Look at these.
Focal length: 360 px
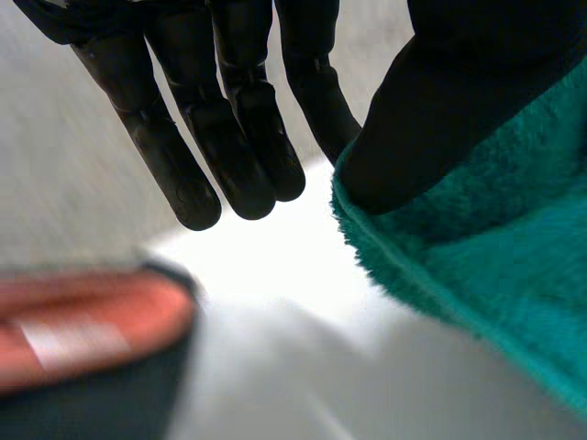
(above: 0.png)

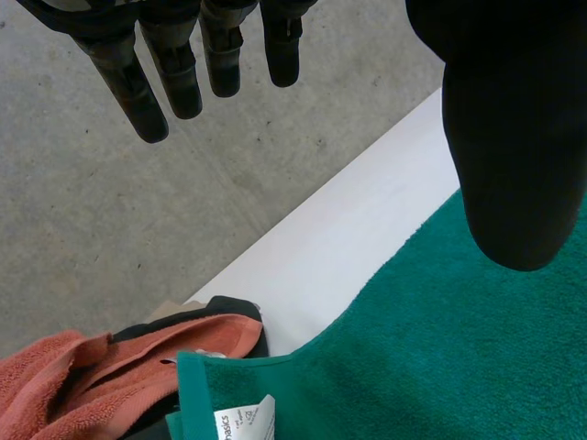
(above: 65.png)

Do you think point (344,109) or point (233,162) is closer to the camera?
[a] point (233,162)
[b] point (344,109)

[a]

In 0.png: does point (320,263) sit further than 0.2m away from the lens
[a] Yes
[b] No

[a]

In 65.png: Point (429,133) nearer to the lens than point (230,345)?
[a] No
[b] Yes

[a]

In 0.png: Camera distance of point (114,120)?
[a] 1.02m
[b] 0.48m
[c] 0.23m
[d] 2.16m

[b]

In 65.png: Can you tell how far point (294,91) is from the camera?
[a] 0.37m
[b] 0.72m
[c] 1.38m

[b]

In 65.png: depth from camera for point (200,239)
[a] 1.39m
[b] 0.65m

[b]

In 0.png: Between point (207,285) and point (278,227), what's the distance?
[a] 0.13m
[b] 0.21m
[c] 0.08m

[a]

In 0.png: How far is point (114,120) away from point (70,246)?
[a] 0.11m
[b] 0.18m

[b]

